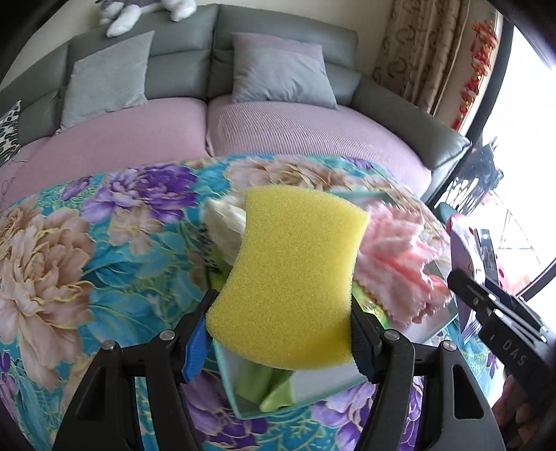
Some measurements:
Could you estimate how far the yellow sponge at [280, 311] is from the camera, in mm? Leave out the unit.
89
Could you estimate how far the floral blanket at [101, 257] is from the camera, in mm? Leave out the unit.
197
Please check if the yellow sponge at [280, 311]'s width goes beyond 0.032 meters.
yes
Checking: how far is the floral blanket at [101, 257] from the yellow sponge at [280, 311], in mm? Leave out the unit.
243
